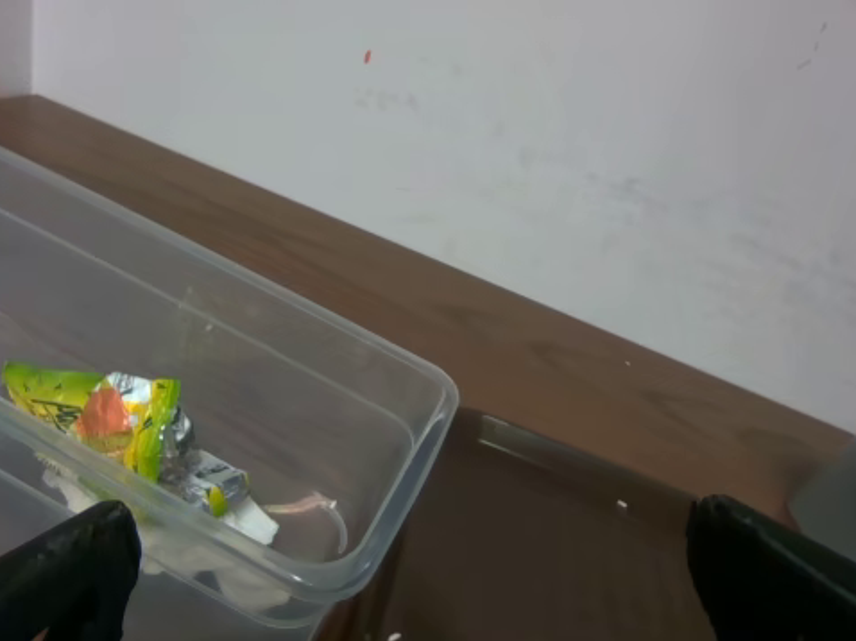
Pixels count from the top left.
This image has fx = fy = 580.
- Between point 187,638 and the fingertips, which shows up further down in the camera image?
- Point 187,638 is further down in the camera image.
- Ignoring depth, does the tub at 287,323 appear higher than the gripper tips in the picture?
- Yes.
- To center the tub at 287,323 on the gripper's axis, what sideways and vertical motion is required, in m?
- The sideways and vertical offset from the gripper's axis to the tub at 287,323 is 0.06 meters to the left and 0.05 meters down.
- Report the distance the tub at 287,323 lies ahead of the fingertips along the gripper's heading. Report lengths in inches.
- Along the gripper's pointing direction, the tub at 287,323 lies ahead of the fingertips by 7 inches.
